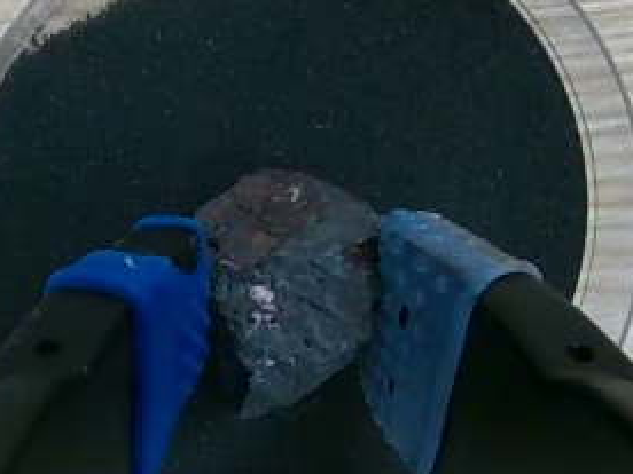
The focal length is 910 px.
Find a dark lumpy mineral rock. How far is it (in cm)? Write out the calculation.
Location: (292, 237)
Endpoints: (213, 302), (371, 274)
Size in the image = √((371 - 213)² + (302 - 274)²) = 160 px
True size ≈ 2.6 cm
Depth = focal length × true size / size in the image = 910 × 2.6 / 160 = 14.8 cm
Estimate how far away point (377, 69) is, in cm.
12.3
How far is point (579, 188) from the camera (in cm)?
12.9
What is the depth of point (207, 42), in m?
0.121
